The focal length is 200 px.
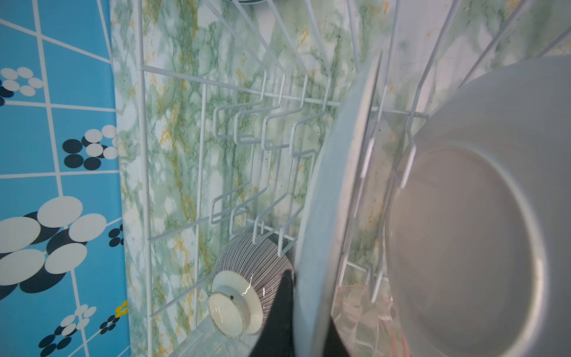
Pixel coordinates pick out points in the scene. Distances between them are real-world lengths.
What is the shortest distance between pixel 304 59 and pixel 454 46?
0.440 feet

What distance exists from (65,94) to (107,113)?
60 mm

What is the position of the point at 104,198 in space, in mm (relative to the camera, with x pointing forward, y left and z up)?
(421, 410, -66)

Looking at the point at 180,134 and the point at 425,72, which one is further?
the point at 180,134

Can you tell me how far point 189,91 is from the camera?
0.952 feet

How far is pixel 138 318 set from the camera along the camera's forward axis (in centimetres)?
45.8

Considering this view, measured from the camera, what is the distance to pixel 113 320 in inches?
19.37

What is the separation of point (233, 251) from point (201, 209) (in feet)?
0.399

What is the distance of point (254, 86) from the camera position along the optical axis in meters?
0.247

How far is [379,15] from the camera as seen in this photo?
7.26 inches

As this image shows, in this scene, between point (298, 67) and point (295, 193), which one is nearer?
point (298, 67)

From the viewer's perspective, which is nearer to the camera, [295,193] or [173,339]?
[295,193]

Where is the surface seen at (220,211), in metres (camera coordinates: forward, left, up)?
(0.303, 0.118, -0.065)

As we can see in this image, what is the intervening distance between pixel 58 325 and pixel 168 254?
280mm

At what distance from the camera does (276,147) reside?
0.247 meters

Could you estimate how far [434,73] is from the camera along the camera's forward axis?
175mm

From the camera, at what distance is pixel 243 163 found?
0.891 ft
